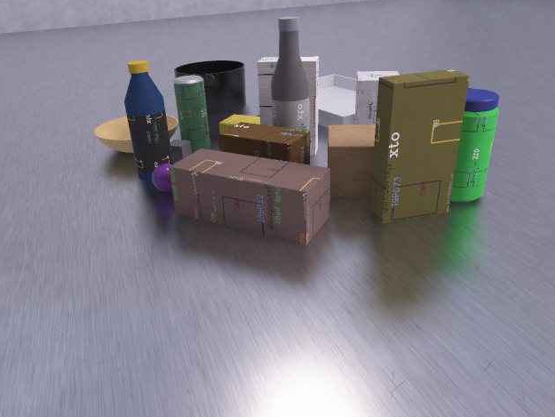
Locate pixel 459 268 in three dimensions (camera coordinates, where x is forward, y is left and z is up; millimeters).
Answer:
(500, -195, -64)

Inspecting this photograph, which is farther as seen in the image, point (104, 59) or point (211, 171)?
point (104, 59)

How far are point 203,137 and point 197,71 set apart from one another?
1.330ft

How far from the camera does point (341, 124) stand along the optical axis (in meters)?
0.902

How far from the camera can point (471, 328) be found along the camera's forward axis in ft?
1.379

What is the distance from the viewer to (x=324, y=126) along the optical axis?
0.948 metres

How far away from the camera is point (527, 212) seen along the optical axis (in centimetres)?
60.3

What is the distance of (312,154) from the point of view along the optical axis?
2.644 ft

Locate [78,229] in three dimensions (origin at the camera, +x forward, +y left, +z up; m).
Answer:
(0.600, 0.268, -0.028)

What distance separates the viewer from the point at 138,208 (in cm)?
65.0

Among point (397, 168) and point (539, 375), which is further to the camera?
point (397, 168)

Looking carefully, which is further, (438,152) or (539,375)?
(438,152)

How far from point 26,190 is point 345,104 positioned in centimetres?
70.7

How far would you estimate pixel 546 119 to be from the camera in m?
0.931

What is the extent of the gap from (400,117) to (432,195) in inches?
4.75

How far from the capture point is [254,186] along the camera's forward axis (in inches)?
21.53

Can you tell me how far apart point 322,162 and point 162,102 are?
282mm
